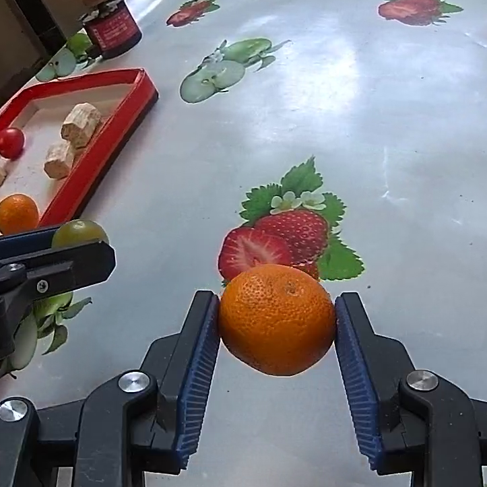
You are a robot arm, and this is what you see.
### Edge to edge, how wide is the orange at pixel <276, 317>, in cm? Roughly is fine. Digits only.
3

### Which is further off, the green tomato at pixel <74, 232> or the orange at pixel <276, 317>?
green tomato

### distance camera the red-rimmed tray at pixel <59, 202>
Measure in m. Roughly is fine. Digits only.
0.25

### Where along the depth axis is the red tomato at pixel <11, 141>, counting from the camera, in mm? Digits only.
349

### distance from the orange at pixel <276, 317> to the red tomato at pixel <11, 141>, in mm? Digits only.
366

